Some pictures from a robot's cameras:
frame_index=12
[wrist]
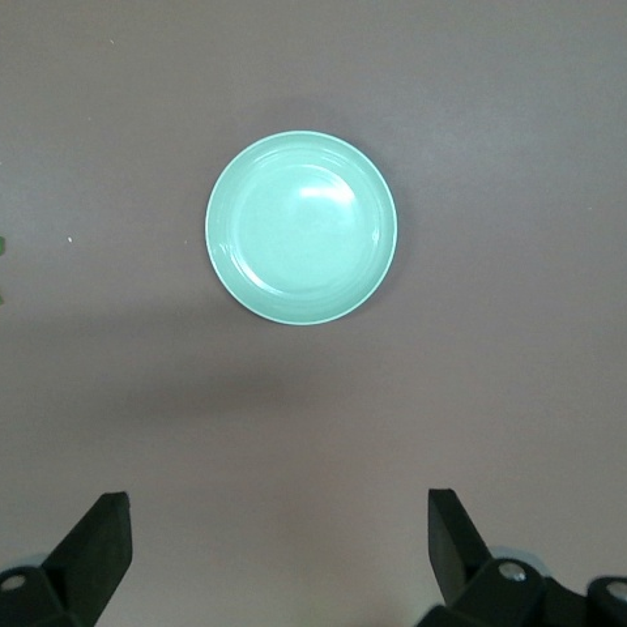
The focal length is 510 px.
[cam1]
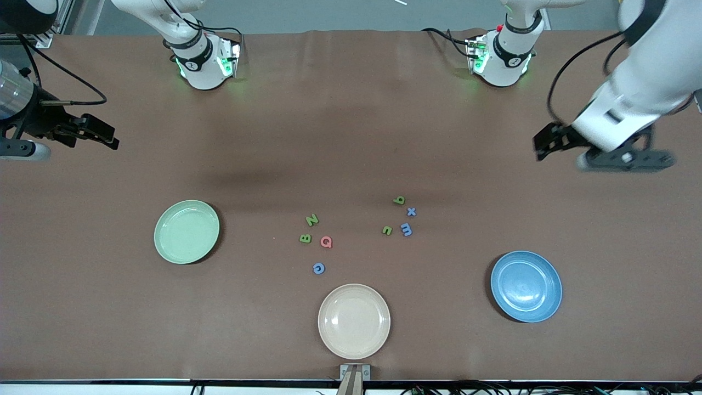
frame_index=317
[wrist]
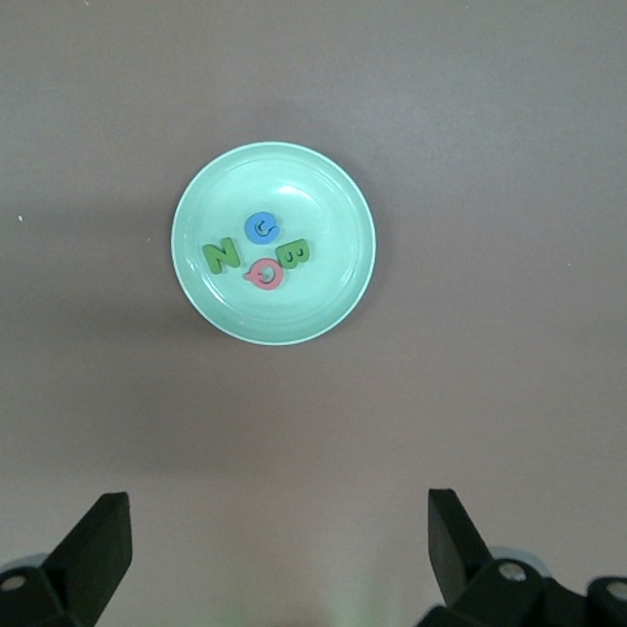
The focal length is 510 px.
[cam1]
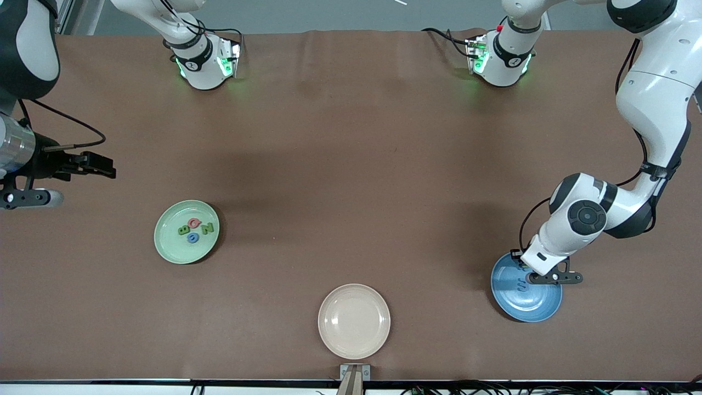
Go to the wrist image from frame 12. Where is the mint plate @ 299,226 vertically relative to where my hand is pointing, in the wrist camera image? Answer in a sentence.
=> From the hand camera's perspective, the mint plate @ 299,226 is offset from the gripper centerline by 0.110 meters up.
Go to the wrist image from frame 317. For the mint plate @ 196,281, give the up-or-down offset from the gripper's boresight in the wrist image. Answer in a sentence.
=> The gripper's vertical error to the mint plate @ 196,281, expressed in its own frame, is 0.054 meters up.
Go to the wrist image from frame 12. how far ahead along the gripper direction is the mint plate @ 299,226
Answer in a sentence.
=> The forward distance from the fingertips along the gripper's pointing direction to the mint plate @ 299,226 is 0.391 meters.
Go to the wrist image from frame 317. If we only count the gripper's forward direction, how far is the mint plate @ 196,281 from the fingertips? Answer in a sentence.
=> Only counting the approach direction, the mint plate @ 196,281 is forward of the fingertip plane by 0.355 meters.
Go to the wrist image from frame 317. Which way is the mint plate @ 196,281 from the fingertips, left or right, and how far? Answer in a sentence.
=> The TCP must translate sideways to align with the mint plate @ 196,281, by 0.103 meters left.
